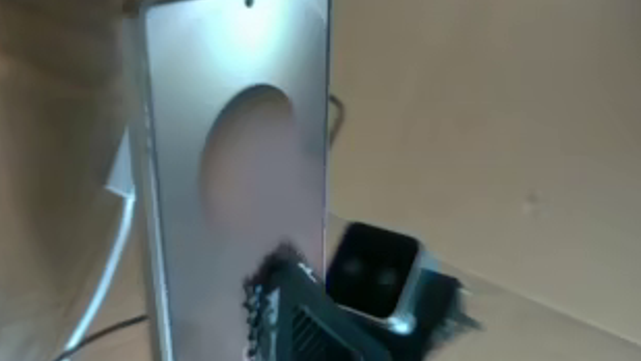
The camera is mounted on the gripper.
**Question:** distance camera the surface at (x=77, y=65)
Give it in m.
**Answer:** Somewhere near 0.413 meters.

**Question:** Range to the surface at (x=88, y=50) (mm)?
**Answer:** That's 417 millimeters.

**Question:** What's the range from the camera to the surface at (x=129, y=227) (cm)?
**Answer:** Around 58.3 centimeters.

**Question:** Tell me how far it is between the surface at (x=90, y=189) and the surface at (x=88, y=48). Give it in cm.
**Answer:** That's roughly 12.5 centimeters.

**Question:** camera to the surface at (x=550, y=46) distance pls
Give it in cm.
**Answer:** Looks like 87.1 centimeters.

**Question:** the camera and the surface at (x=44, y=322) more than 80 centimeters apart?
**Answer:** No

